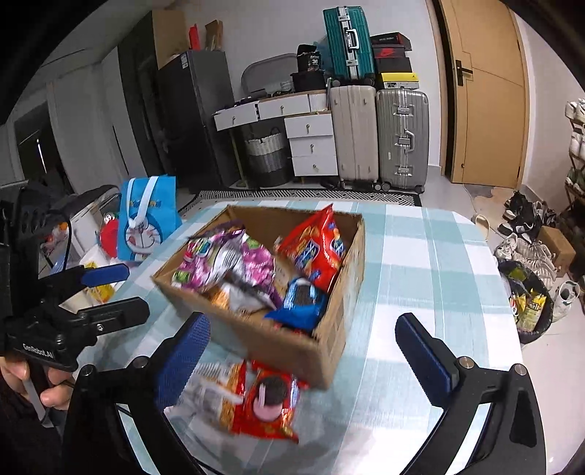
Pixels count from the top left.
1. The spot at (285, 179) is it farther from camera than the spot at (237, 351)? Yes or no?
Yes.
2. Depth difference? the blue Doraemon bag at pixel (146, 219) vs. the open cardboard box at pixel (329, 340). Measure in m.
Depth difference is 0.358 m.
3. Which would the camera see as farther away: the spot at (186, 111) or the blue Oreo pack at pixel (302, 300)?
That would be the spot at (186, 111).
